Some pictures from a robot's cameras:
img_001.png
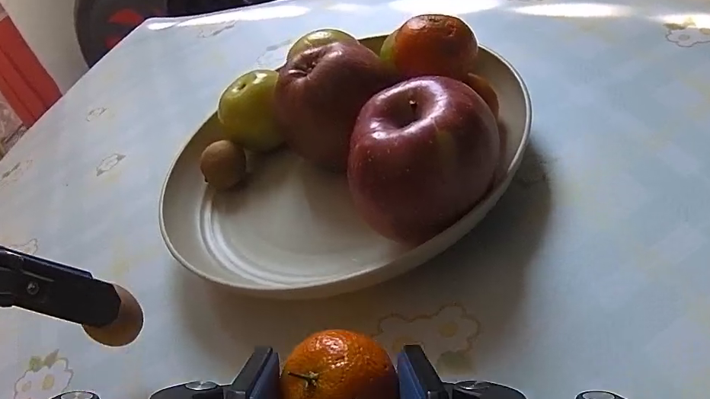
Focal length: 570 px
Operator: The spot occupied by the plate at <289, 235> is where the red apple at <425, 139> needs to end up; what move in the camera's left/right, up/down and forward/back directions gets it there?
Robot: 5.6 cm to the left, then 3.6 cm down, then 7.7 cm forward
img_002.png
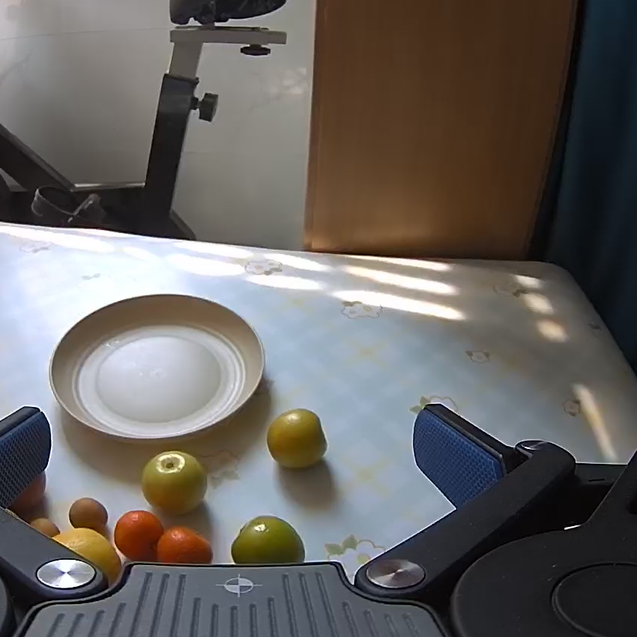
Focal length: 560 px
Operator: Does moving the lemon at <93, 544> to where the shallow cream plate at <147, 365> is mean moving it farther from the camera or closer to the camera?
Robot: farther
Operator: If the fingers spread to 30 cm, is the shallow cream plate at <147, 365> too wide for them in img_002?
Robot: no
